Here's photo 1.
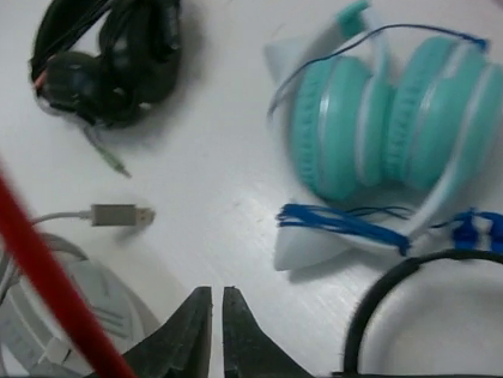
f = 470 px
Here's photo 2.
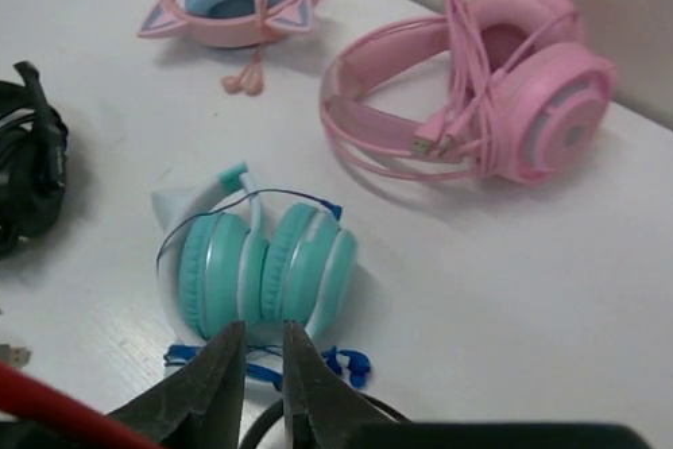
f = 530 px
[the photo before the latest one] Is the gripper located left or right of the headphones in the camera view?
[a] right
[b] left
[a] right
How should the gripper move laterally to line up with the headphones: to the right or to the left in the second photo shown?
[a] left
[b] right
[b] right
